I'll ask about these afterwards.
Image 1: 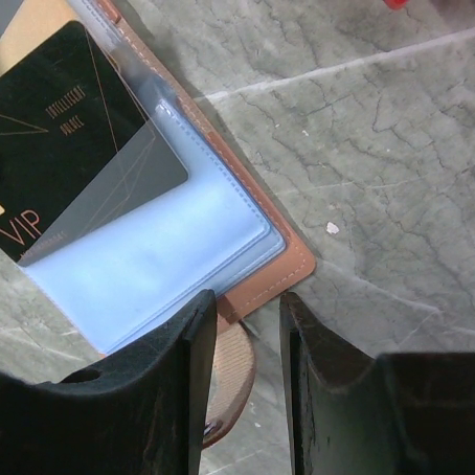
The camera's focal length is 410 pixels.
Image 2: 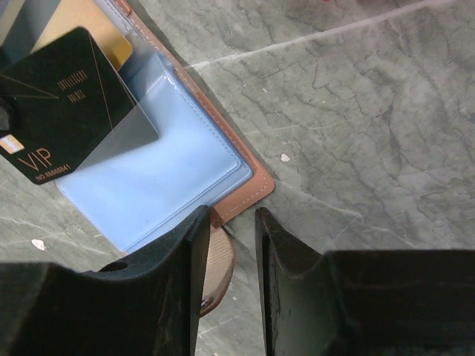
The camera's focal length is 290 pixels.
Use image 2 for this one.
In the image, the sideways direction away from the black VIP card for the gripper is right.
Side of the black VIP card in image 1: left.
